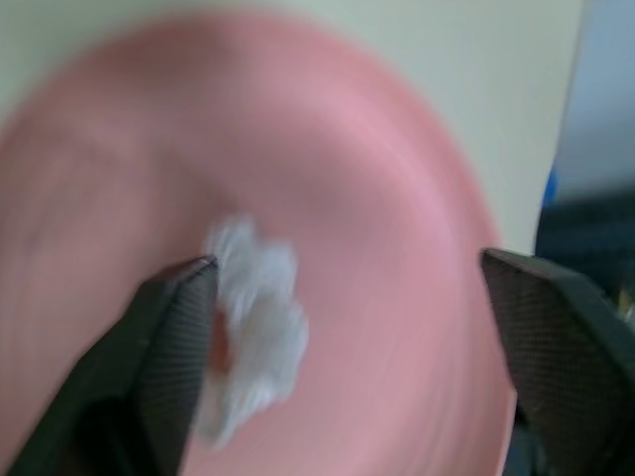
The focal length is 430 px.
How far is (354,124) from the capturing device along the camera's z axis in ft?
0.598

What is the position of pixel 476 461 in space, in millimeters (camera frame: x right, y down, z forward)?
(65, 91, 172)

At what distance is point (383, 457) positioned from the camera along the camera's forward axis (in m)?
0.160

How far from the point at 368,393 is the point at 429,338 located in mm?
42

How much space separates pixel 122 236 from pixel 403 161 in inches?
4.97

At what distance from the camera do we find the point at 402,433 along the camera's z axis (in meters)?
0.168

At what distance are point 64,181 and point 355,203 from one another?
110 millimetres

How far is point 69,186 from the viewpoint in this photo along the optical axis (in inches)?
4.65

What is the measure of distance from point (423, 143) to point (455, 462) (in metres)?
0.137

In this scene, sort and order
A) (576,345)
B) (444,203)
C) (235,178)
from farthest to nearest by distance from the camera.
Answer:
(444,203) → (235,178) → (576,345)

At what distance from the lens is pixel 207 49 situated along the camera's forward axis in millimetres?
157

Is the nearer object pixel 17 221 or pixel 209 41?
pixel 17 221

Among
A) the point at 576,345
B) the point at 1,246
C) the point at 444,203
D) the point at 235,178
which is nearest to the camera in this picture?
the point at 576,345

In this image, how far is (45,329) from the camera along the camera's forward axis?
0.359ft

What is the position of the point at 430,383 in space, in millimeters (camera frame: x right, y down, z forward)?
(49, 63, 184)

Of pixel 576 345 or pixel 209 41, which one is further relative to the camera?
pixel 209 41

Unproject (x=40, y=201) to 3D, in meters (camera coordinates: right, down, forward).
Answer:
(-0.076, -0.010, 0.112)

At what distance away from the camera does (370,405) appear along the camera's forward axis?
0.542 ft

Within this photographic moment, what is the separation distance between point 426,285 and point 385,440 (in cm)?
7.0

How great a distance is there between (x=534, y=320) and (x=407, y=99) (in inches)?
5.31

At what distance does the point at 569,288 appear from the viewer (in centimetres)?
7.3

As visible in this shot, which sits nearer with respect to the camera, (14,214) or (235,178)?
(14,214)

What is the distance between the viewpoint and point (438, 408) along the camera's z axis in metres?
0.180
